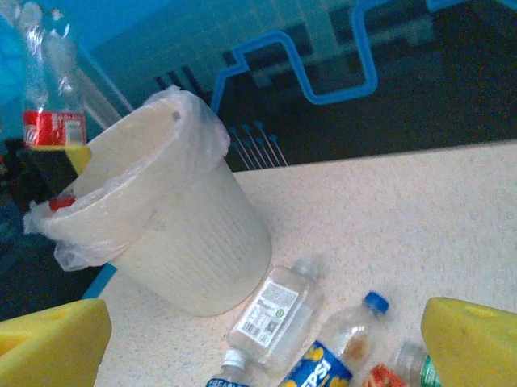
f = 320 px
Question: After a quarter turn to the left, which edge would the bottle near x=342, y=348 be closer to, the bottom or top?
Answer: top

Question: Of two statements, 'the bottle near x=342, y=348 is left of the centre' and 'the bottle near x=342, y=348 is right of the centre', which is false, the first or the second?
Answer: the first

